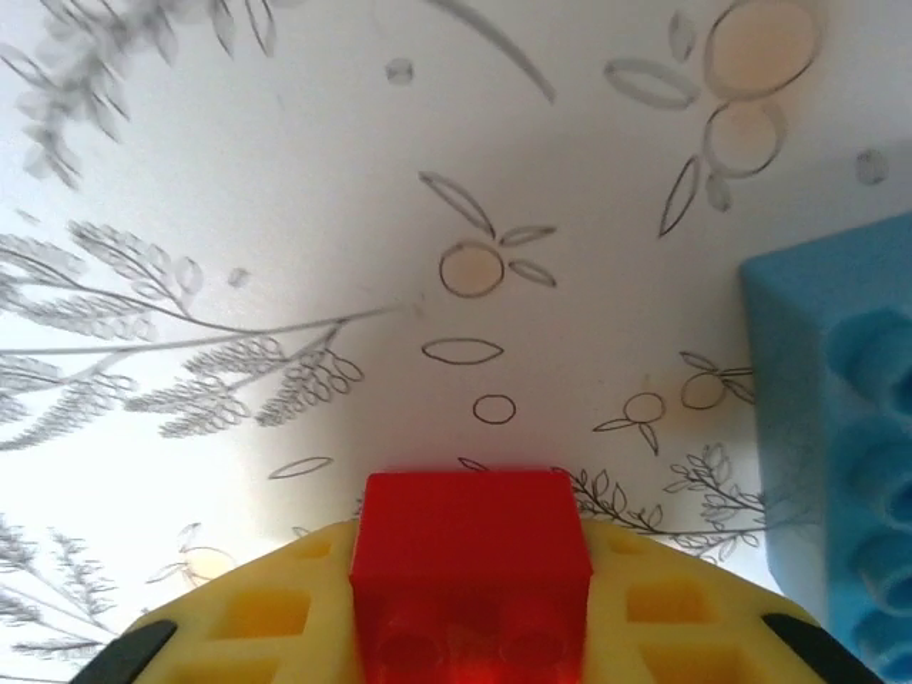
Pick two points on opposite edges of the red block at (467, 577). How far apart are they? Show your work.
Actual size ~ 3.1 cm
Opposite edges: (351, 577), (589, 577)
Apparent size = 589 - 351 = 238 px
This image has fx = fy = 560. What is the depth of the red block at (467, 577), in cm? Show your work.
Distance = focal length * actual size / apparent size = 560 * 3.1 / 238 = 7.3 cm
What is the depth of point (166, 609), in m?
0.07
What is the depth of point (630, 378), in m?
0.08
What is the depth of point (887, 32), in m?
0.06
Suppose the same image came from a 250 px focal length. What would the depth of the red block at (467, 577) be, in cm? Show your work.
Distance = focal length * actual size / apparent size = 250 * 3.1 / 238 = 3.3 cm
